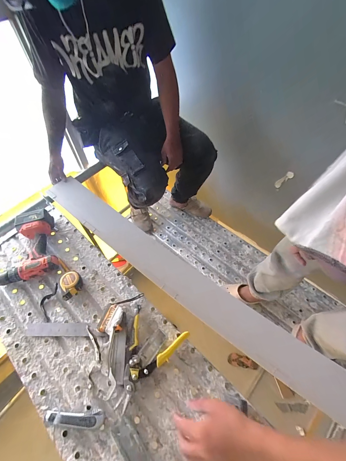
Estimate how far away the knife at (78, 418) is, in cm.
49.5
